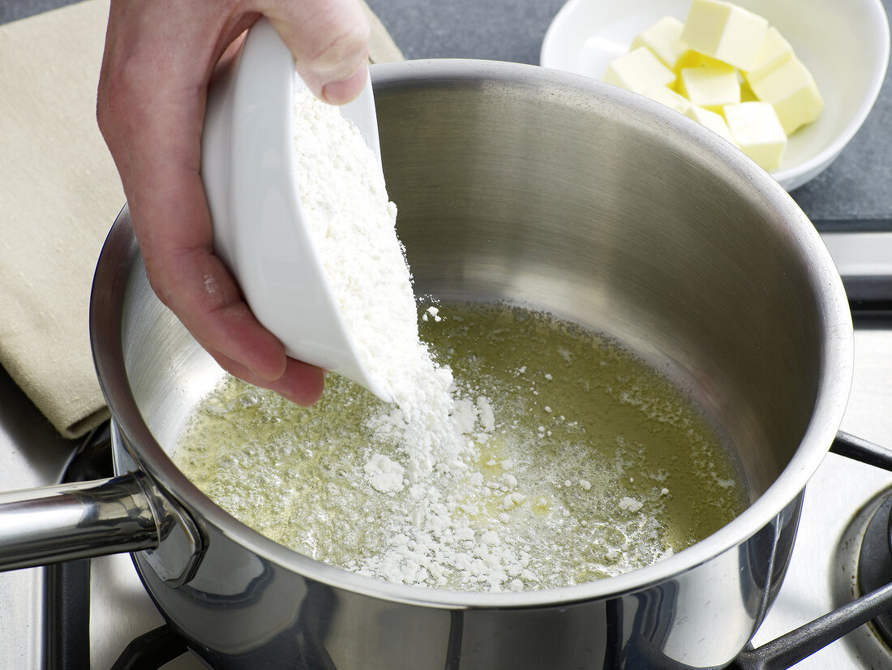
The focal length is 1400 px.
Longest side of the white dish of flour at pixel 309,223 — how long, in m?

approximately 0.091 m

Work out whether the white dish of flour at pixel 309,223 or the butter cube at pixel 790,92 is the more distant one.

the butter cube

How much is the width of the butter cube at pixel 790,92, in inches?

approximately 0.9 in

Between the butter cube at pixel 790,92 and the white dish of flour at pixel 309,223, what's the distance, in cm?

approximately 21.5 cm

